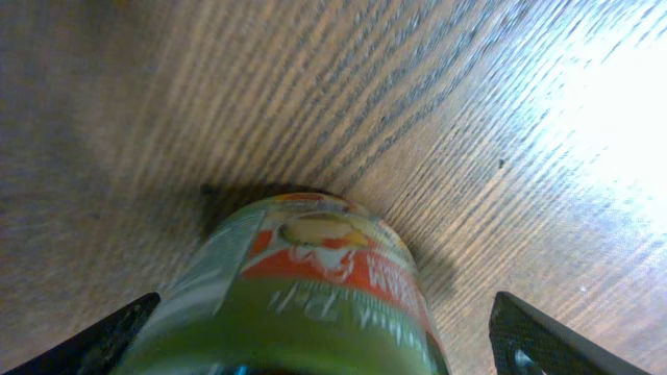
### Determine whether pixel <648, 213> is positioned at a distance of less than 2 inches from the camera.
no

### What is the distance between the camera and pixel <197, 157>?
3.8 inches

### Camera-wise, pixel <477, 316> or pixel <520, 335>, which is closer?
pixel <520, 335>

